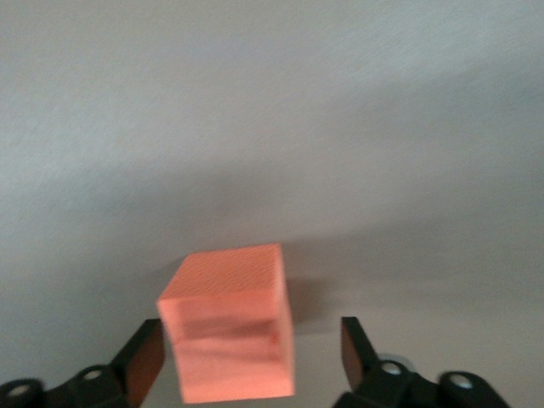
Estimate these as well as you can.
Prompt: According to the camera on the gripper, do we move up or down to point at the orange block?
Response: up

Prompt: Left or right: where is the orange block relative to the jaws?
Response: left

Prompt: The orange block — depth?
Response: about 6 in

